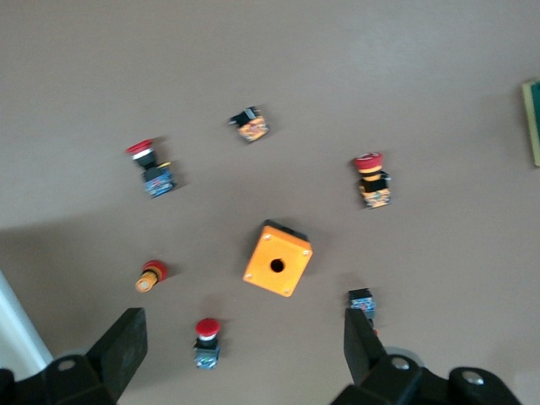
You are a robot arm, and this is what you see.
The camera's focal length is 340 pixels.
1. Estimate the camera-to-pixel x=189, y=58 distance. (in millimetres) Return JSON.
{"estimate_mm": 463}
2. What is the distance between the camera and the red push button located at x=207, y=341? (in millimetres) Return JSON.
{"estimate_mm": 548}
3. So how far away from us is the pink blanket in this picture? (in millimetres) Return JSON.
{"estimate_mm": null}
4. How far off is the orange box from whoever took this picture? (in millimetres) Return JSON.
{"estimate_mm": 479}
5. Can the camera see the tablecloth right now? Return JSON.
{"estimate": false}
